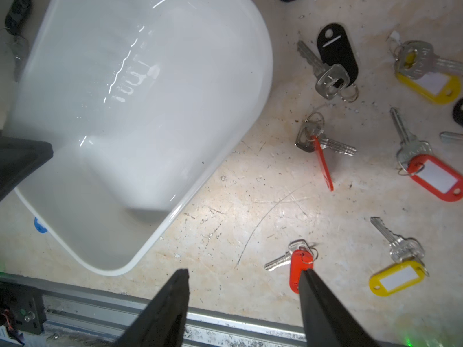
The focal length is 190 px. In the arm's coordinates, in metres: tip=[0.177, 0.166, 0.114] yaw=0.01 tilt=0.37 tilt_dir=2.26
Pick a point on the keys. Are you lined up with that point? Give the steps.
Keys: pixel (435, 178)
Where the gripper would land: (264, 203)
Offset right in the picture ≈ 0.138 m
Offset up in the picture ≈ 0.033 m
Picture right, in the arm's axes = (cos(yaw), sin(yaw)) = (cos(0.01), sin(0.01)) = (1.000, 0.010)
Picture up, in the arm's axes = (-sin(yaw), cos(yaw)) = (-0.010, 1.000)
Move = offset right × picture right + offset up × picture up = 0.138 × (1.000, 0.010) + 0.033 × (-0.010, 1.000) = (0.138, 0.034) m
New position = tip + move = (0.177, 0.166) + (0.138, 0.034) = (0.315, 0.200) m
Length of the move = √(0.138² + 0.034²) = 0.142 m
Lined up (within 0.02 m)? 0.142 ≥ 0.02, so no
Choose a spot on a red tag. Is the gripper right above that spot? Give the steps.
Red tag: pixel (294, 271)
Where the gripper would land: (264, 203)
Offset right in the picture ≈ 0.031 m
Offset up in the picture ≈ -0.064 m
Picture right, in the arm's axes = (cos(yaw), sin(yaw)) = (cos(0.01), sin(0.01)) = (1.000, 0.010)
Picture up, in the arm's axes = (-sin(yaw), cos(yaw)) = (-0.010, 1.000)
Move = offset right × picture right + offset up × picture up = 0.031 × (1.000, 0.010) + (-0.064) × (-0.010, 1.000) = (0.032, -0.064) m
New position = tip + move = (0.177, 0.166) + (0.032, -0.064) = (0.209, 0.102) m
Length of the move = √(0.032² + (-0.064)²) = 0.072 m
Lined up (within 0.02 m)? 0.072 ≥ 0.02, so no
